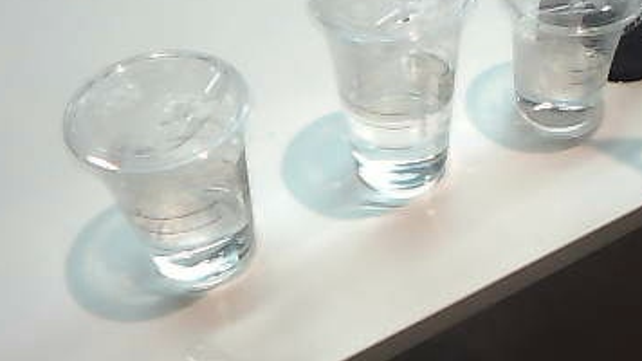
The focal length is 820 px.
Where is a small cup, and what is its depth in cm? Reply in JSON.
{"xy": [154, 123], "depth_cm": 43.1}
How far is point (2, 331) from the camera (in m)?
0.489
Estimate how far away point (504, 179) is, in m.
0.565
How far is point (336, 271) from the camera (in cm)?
51.5
